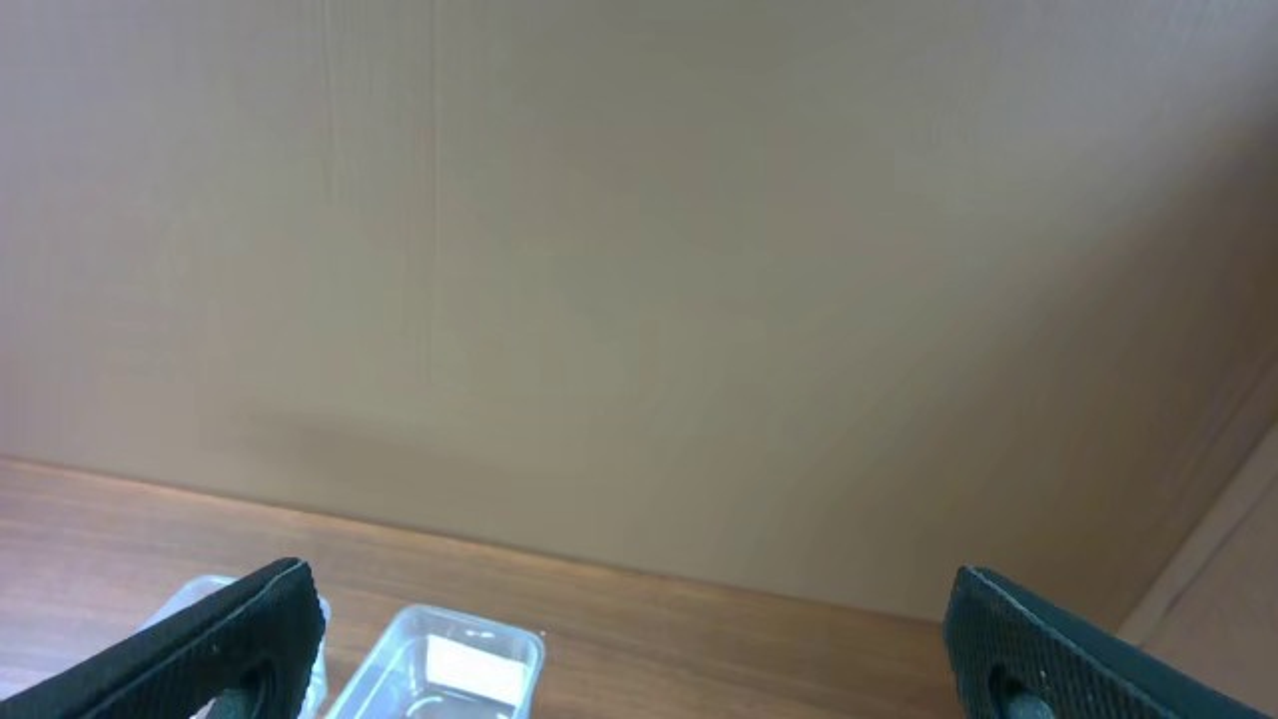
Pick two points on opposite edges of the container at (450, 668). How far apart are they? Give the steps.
Actual size ~ 14.1 cm
Edge pixels: (364, 662), (542, 662)
Apparent size = 542 - 364 = 178 px
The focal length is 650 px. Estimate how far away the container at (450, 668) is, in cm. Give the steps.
Depth = focal length * actual size / apparent size = 650 * 14.1 / 178 = 51.5 cm
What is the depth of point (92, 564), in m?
0.661
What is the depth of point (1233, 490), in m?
0.584
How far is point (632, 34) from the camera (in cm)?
48.9
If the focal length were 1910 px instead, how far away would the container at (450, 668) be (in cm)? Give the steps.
Depth = focal length * actual size / apparent size = 1910 * 14.1 / 178 = 151.3 cm
